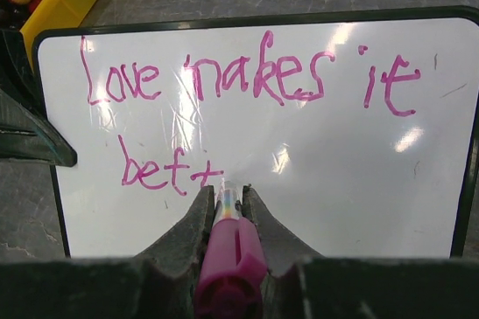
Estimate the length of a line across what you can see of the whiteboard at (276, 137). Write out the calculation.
Actual span: about 27.0 cm
Opposite edges: (70, 144), (472, 132)
Apparent span = sqrt((472 - 70)^2 + (144 - 132)^2) = 402 px
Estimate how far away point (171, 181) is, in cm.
24.6
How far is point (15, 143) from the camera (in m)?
0.27
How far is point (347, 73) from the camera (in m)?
0.19
